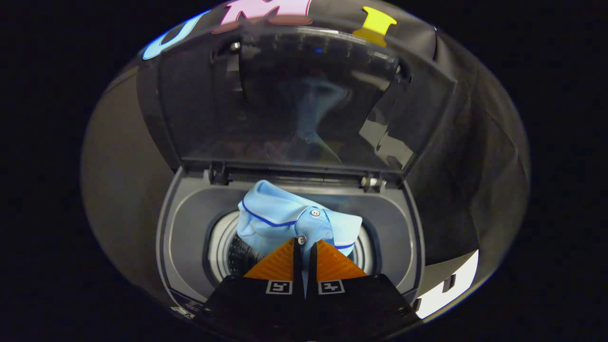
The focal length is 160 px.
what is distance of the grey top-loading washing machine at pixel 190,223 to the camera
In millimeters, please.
180 mm

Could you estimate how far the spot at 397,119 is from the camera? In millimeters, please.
167 mm

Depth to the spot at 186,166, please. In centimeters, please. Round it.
20 cm

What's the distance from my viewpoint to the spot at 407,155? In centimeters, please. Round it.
21 cm

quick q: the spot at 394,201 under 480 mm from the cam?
yes

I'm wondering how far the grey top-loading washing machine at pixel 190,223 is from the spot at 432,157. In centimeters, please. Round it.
82 cm

